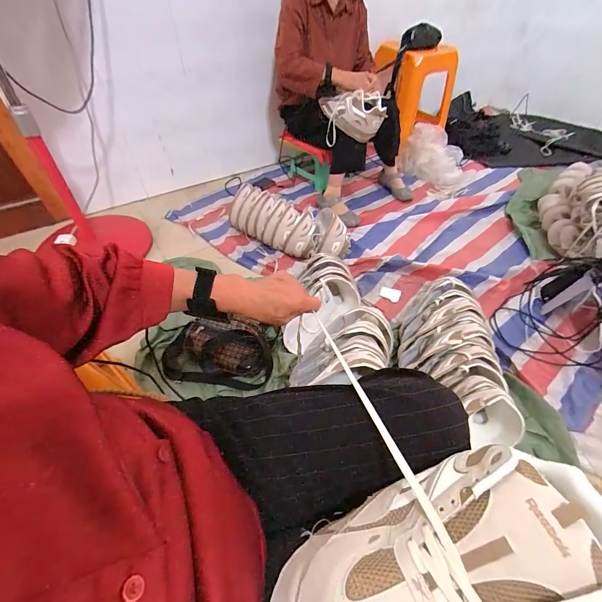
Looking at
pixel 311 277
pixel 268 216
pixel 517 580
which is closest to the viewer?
pixel 517 580

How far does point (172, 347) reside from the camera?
0.923 meters

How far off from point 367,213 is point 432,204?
300 mm

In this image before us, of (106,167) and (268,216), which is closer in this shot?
(268,216)

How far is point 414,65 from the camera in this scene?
143.8 cm

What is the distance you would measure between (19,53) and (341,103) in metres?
1.099

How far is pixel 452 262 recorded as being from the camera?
1.120 metres

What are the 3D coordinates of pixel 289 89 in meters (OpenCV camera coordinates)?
(-0.050, -0.946, 1.405)

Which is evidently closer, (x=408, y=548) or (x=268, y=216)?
(x=408, y=548)

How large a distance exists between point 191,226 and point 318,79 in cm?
80.1

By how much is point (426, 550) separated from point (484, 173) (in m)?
1.900

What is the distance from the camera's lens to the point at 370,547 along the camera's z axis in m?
0.268

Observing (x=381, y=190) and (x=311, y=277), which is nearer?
(x=311, y=277)

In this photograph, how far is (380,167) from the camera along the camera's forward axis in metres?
1.684

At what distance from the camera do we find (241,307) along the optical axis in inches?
16.66

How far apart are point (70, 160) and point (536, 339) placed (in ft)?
6.226

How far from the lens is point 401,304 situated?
1.053m

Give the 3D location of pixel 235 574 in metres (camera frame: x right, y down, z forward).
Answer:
(-0.055, 0.231, 0.264)

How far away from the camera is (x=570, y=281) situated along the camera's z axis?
37.20 inches

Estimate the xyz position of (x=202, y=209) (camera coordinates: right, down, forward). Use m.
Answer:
(-0.485, -0.451, 1.556)

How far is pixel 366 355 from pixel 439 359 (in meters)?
0.189

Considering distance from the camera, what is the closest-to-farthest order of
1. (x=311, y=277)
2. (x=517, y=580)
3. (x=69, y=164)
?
(x=517, y=580) < (x=311, y=277) < (x=69, y=164)

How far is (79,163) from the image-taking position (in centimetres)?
137.4
